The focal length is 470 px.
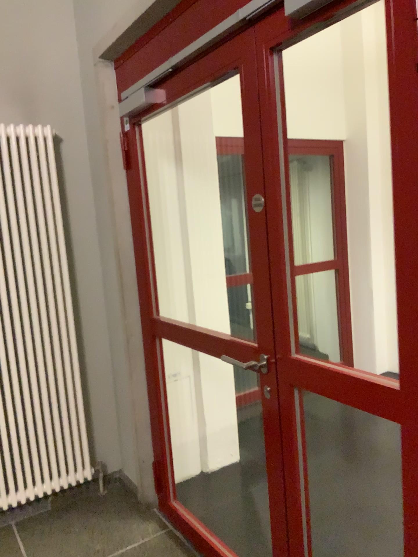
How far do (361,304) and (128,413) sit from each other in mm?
2645

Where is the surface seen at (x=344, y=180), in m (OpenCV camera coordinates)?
(1.25, -0.84, 4.30)

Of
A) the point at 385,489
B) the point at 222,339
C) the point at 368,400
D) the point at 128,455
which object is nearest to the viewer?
the point at 368,400

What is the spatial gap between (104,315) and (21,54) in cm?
148

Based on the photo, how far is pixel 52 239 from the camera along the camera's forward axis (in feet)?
8.18

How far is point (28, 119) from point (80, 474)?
1.99 m

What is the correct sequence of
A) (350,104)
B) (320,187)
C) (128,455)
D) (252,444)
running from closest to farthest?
(128,455) < (252,444) < (350,104) < (320,187)

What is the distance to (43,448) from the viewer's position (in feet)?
8.36

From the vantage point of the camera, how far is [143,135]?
2594 millimetres

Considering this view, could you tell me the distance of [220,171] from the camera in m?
3.34

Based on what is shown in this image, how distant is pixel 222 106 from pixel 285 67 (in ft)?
3.02

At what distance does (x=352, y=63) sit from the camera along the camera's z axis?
406cm

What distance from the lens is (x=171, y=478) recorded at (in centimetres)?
262

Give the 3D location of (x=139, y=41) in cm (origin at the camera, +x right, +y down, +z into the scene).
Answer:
(-30, -102, 207)

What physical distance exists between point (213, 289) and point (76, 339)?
0.86m

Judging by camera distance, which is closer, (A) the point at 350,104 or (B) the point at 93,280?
(B) the point at 93,280

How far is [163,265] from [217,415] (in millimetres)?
1003

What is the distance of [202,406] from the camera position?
2861mm

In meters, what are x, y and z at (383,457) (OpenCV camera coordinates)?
(1.09, 1.15, 2.90)

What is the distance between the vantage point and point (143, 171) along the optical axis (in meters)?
2.41

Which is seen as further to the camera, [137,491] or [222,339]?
[137,491]

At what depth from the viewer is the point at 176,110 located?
104 inches

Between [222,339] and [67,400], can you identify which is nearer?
[222,339]
